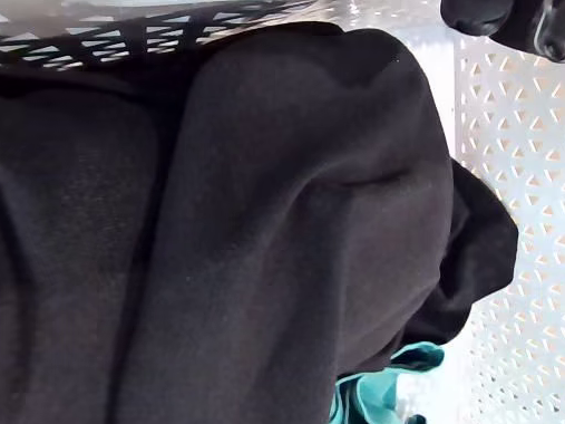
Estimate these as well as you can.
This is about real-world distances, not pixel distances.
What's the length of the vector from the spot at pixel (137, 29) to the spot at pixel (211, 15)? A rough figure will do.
16 millimeters.
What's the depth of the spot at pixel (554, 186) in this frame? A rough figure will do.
155 millimeters.
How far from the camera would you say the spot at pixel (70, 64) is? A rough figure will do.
90 millimeters.
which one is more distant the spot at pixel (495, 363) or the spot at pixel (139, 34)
The spot at pixel (495, 363).
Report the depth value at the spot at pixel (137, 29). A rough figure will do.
77 millimeters.
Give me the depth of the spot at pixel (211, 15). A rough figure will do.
77 millimeters.
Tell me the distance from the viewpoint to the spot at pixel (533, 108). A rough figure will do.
162 millimeters.
